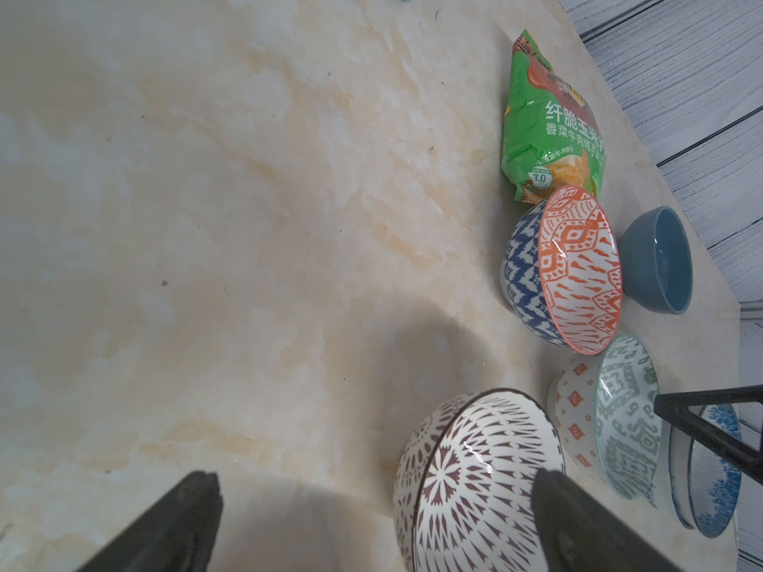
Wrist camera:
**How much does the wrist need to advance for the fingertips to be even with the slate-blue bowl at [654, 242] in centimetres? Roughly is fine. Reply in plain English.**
I'd say 27 cm.

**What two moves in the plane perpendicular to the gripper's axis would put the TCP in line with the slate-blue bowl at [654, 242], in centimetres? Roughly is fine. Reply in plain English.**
The alignment correction needed for the slate-blue bowl at [654, 242] in the end effector's frame is 30 cm right and 3 cm down.

